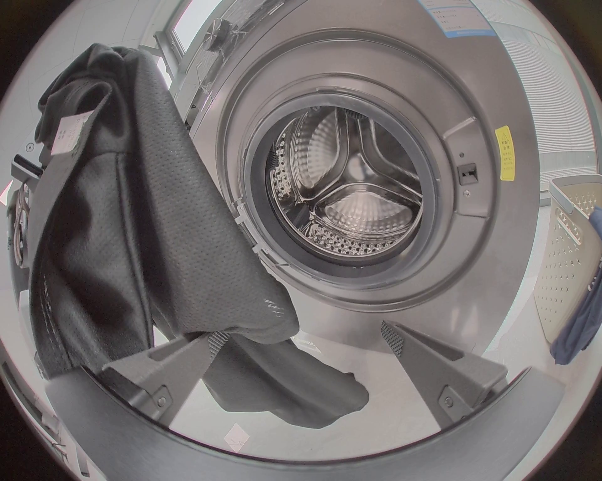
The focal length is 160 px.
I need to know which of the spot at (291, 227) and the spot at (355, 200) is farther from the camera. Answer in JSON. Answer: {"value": "spot at (355, 200)"}
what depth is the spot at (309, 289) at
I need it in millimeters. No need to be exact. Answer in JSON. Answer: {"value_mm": 383}
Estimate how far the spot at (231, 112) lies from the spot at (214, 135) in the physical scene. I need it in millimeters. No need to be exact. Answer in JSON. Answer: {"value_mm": 64}
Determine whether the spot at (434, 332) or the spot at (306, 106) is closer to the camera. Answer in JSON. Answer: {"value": "spot at (306, 106)"}
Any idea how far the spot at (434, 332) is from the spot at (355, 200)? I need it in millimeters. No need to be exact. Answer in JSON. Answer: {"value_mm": 418}
